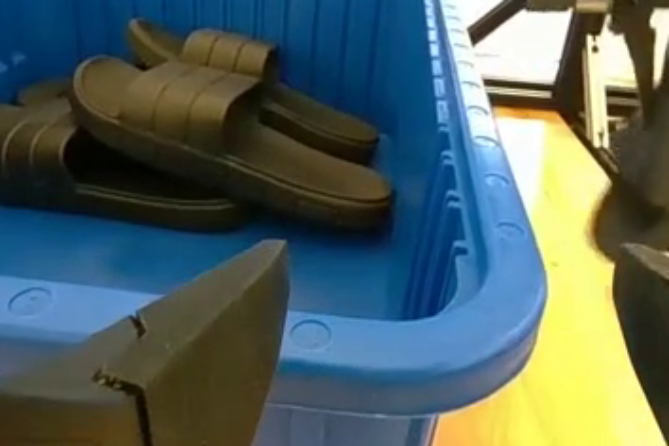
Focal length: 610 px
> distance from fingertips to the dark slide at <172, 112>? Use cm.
39.4 cm.
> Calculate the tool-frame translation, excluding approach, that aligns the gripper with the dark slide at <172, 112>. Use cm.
18.0 cm left, 6.5 cm down.
